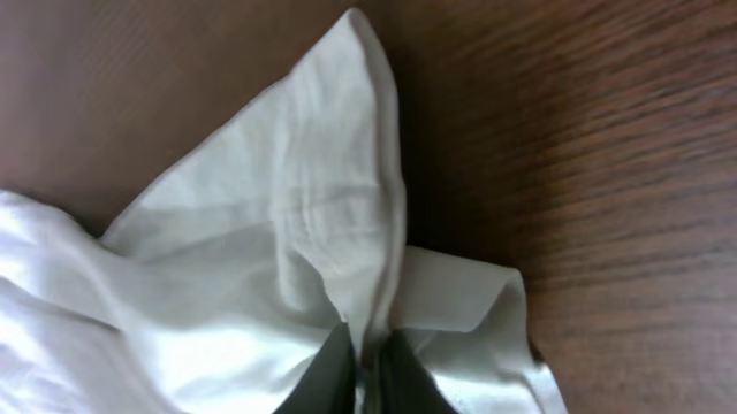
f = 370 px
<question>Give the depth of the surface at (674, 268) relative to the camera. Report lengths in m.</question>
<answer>Around 0.074 m</answer>
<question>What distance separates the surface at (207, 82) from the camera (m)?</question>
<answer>Around 0.122 m</answer>
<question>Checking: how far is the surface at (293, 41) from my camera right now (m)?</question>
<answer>Around 0.102 m</answer>
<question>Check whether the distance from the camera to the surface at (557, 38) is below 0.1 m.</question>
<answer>Yes</answer>
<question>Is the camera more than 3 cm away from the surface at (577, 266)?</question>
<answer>Yes</answer>
